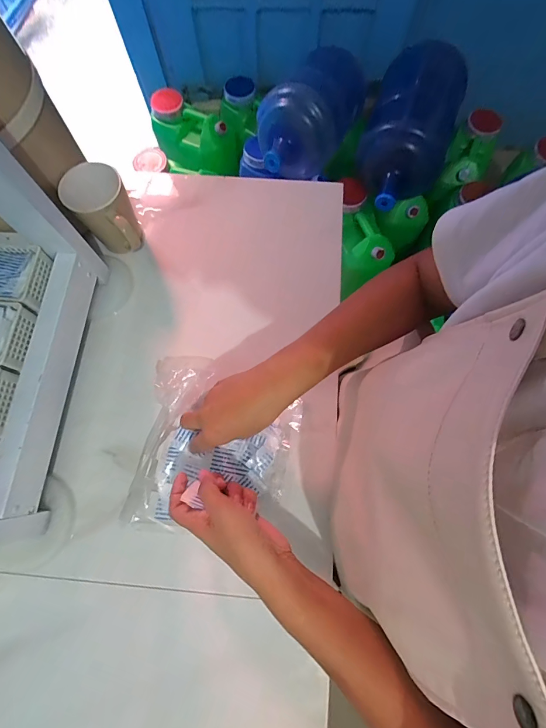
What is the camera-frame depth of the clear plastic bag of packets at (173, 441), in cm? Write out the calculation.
Opposite edges: (208, 358), (168, 526)
True size across the view ~ 20.3 cm
Size in the image = sqrt((208 - 168)**2 + (526 - 358)**2) = 173 px
Focal length ~ 340 px
Distance from the camera = focal length * true size / size in the image = 340 * 20.3 / 173 = 39.9 cm
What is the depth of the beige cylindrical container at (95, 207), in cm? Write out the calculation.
Opposite edges: (67, 171), (142, 245)
True size across the view ~ 14.8 cm
Size in the image = sqrt((142 - 67)**2 + (245 - 171)**2) = 105 px
Distance from the camera = focal length * true size / size in the image = 340 * 14.8 / 105 = 47.9 cm
